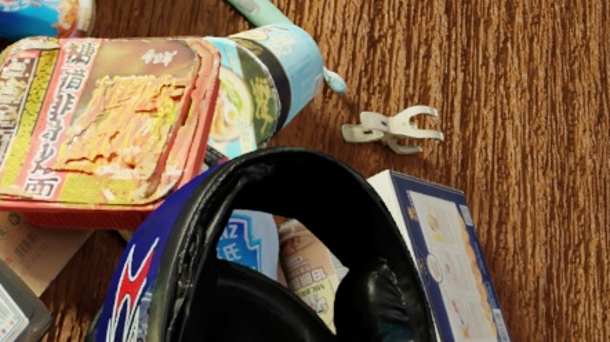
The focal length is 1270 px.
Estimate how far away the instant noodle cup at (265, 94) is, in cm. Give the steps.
Edge pixels: (258, 27), (257, 149)
True span ≈ 10.7 cm
Span in the image = √((258 - 257)² + (149 - 27)²) = 122 px
Distance from the camera = focal length × true span / span in the image = 1270 × 10.7 / 122 = 111.4 cm
